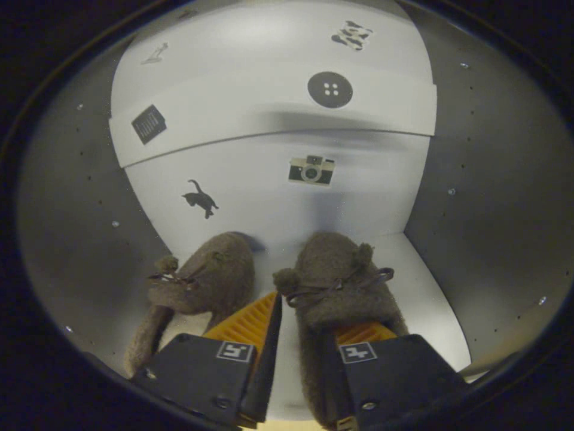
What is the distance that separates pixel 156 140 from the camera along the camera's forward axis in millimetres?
151

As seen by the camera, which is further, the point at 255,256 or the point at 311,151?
the point at 255,256

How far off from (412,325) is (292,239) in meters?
0.19

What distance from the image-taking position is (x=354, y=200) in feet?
0.70

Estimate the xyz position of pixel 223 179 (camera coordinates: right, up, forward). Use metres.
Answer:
(-0.064, 0.041, 0.189)

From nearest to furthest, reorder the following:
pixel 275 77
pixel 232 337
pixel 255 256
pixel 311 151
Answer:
pixel 232 337, pixel 275 77, pixel 311 151, pixel 255 256

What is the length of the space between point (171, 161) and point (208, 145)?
0.149 ft

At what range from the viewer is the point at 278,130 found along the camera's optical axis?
160 millimetres

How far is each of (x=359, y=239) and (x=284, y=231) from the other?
106 mm

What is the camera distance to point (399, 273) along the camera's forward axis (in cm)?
20.3

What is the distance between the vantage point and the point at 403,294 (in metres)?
0.18

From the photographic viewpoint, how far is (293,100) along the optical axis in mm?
142

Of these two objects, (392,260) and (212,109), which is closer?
(212,109)

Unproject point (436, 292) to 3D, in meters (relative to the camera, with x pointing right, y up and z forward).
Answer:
(0.175, -0.103, 0.164)

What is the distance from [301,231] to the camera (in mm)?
242

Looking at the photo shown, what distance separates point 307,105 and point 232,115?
6.5 cm

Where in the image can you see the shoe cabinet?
(496,198)

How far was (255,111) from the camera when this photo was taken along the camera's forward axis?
146 millimetres

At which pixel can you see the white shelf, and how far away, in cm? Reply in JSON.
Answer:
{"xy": [425, 287], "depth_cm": 17.6}
